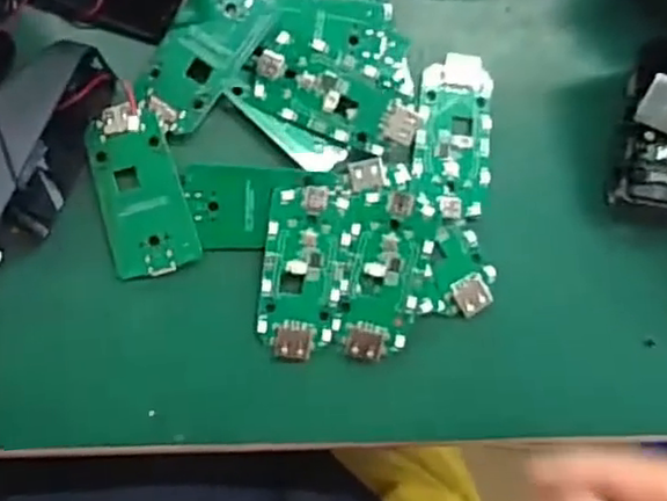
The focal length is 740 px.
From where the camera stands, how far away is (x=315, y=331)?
11.32 inches

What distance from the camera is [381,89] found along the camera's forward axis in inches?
11.32

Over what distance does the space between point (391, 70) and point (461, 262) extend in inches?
3.18

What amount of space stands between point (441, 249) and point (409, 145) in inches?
1.72

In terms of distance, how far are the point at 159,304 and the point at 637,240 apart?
0.653ft

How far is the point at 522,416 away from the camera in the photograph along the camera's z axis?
335 mm

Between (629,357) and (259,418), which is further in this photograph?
(629,357)

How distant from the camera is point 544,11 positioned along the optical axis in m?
0.321

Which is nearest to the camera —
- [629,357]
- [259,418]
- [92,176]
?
[92,176]

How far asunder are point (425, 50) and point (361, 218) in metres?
0.075

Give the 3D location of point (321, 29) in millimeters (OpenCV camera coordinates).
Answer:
(-5, -84, 281)

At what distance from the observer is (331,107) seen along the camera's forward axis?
0.284 meters

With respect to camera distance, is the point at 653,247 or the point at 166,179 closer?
the point at 166,179

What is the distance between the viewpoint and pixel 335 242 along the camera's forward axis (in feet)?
0.939

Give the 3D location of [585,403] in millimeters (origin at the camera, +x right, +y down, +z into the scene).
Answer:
(105, 64, 335)

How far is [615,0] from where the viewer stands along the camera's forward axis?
1.073 feet

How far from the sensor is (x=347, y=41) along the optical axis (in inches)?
11.22

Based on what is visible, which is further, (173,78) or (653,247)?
(653,247)

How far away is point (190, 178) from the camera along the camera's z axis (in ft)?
0.902

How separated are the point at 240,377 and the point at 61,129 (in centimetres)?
11.8

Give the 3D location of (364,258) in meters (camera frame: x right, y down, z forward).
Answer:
(0.011, 0.003, 0.289)

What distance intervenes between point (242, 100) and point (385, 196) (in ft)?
0.215

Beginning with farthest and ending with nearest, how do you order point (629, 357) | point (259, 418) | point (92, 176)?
point (629, 357) > point (259, 418) > point (92, 176)
